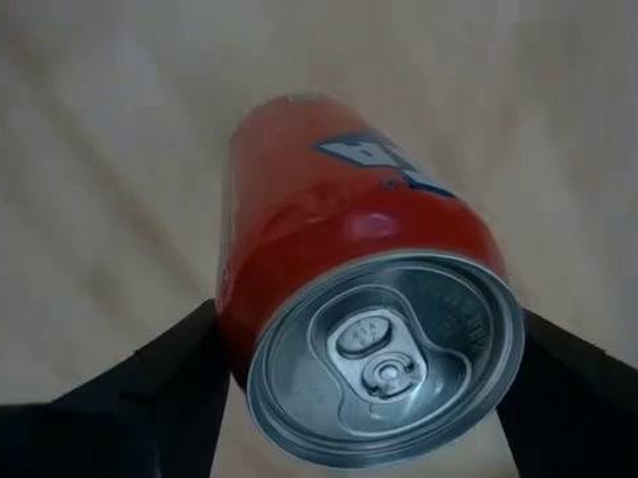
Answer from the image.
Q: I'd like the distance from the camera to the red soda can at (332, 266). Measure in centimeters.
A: Roughly 6.5 centimetres
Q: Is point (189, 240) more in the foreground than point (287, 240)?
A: Nope
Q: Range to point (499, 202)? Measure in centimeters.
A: Roughly 22.1 centimetres
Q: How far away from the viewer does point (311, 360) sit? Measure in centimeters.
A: Roughly 7.1 centimetres
